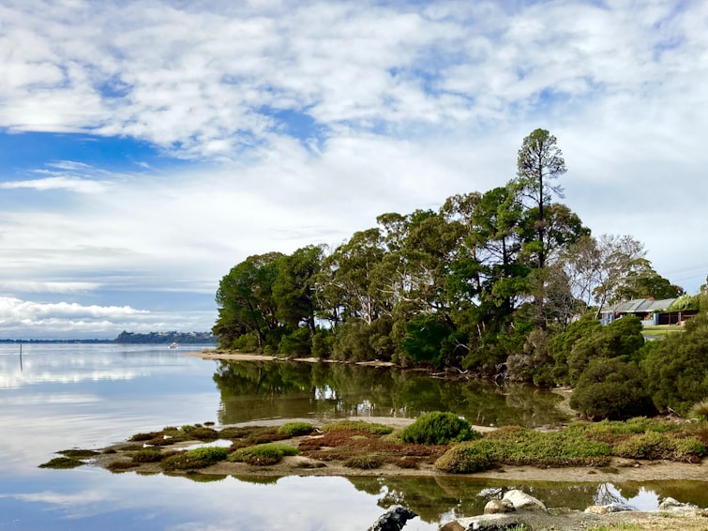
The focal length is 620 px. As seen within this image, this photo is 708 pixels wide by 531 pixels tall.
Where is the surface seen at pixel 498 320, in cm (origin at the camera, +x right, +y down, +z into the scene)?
(1221, 463, 5195)

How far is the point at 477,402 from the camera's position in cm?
3311

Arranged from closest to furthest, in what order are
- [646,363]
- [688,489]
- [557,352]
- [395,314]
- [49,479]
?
[688,489]
[49,479]
[646,363]
[557,352]
[395,314]

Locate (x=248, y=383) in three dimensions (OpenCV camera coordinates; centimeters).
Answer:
(-803, 902, 4749)

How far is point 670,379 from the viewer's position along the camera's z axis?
2156 cm

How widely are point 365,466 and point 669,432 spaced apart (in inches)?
359

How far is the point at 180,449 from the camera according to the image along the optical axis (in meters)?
19.8

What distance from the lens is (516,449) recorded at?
17203 millimetres

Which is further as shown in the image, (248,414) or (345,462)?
(248,414)

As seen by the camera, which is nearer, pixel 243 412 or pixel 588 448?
pixel 588 448

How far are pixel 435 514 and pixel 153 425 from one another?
16786mm

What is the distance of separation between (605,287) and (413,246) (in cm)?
1853

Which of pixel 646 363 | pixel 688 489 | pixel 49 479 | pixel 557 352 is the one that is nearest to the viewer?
pixel 688 489

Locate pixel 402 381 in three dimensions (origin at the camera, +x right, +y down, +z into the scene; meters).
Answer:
(3.82, 9.03, 48.13)

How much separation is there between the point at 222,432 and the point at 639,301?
6048cm

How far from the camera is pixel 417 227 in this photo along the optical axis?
5684 centimetres

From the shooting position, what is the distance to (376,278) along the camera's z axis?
206 ft

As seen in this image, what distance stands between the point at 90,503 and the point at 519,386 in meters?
32.8

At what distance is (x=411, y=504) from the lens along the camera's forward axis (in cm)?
1324

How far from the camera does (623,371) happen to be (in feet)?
79.9

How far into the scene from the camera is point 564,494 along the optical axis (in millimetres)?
13684

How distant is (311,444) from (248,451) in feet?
8.53
